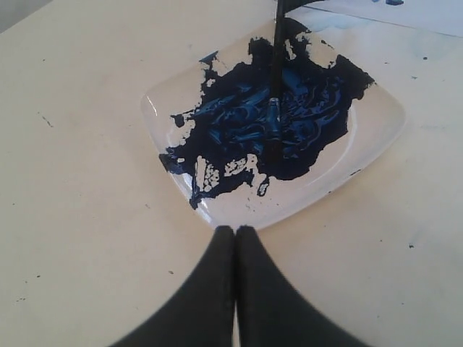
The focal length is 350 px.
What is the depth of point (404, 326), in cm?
27.8
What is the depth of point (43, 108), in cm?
48.6
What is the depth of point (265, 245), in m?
0.330
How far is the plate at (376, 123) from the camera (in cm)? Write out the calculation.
Real span ~ 24.0 cm
Opposite edges: (177, 184), (352, 63)
Apparent span = sqrt((352 - 177)**2 + (184 - 63)**2) = 213 px
Depth = focal length * real span / apparent span = 350 * 24.0 / 213 = 39.4 cm
